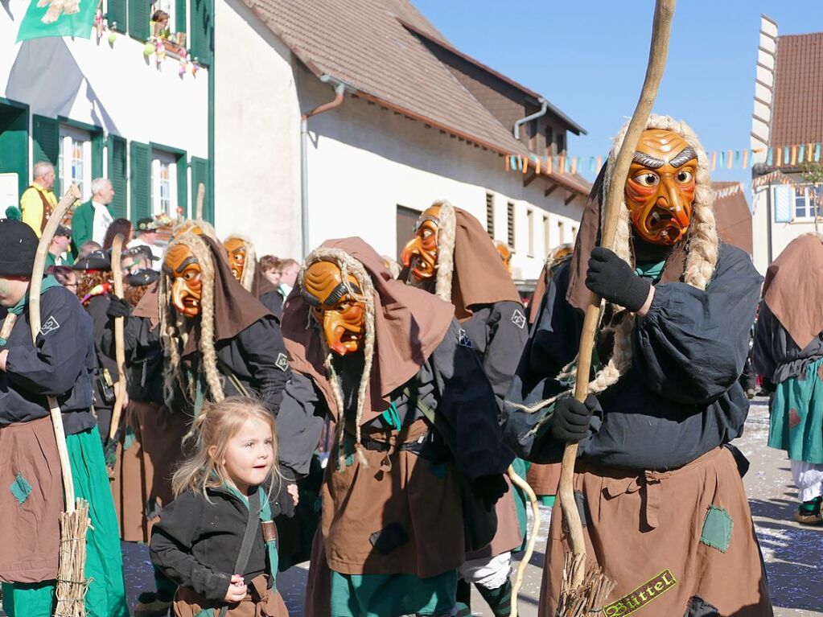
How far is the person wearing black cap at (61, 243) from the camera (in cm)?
951.6
